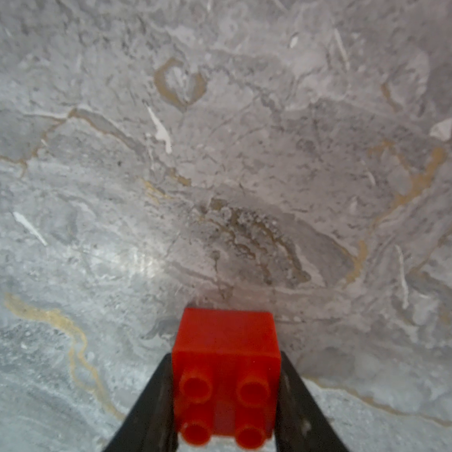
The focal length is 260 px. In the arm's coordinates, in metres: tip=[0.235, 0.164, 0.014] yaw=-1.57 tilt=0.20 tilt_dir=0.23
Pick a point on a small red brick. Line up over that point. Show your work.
Small red brick: pixel (226, 374)
Spot straight below the gripper: (228, 368)
Gap right in the image: about 0.000 m
Gap up in the image: about 0.010 m, after correcting for the viewing angle (in raw pixels, the point is below the landing spot)
Image right, in the arm's axes = (cos(yaw), sin(yaw)) = (cos(-1.57), sin(-1.57)) = (0.001, -1.000)
Image up, in the arm's axes = (-sin(yaw), cos(yaw)) = (1.000, 0.001)
Move = gap right * image right + gap up * image up = 0.000 * (0.001, -1.000) + 0.010 * (1.000, 0.001) = (0.010, 0.000) m
Goal = tip + move = (0.235, 0.164) + (0.010, 0.000) = (0.245, 0.164) m
Distance to move = sqrt(0.010^2 + 0.000^2) = 0.010 m
Lined up already (within 0.02 m)? 0.010 < 0.02, so yes
